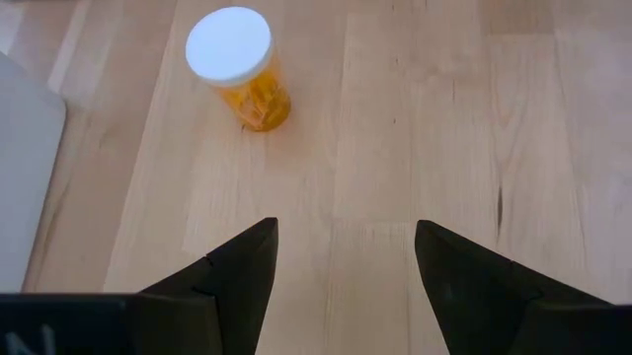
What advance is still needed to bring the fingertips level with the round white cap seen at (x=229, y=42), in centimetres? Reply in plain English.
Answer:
The along-axis distance from the fingertips to the round white cap seen at (x=229, y=42) works out to 7.8 cm.
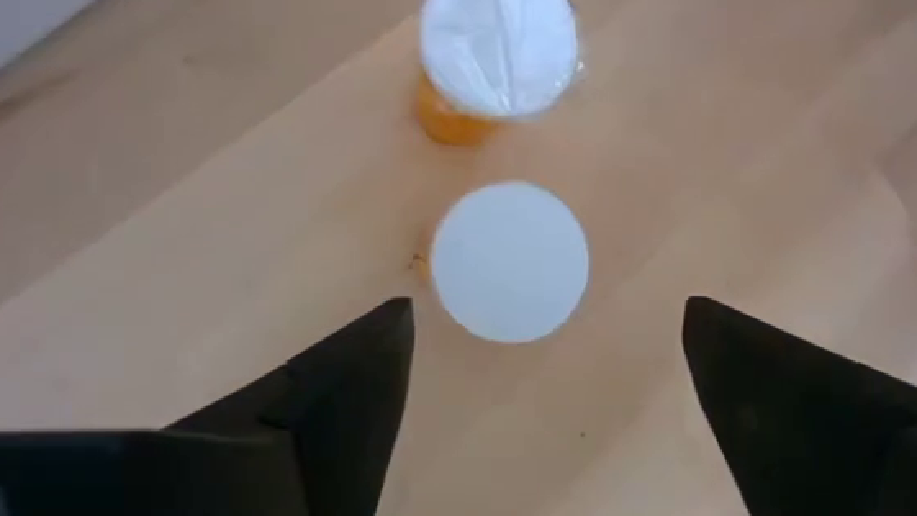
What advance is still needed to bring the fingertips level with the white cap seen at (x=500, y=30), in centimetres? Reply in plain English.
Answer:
The along-axis distance from the fingertips to the white cap seen at (x=500, y=30) works out to 5.9 cm.
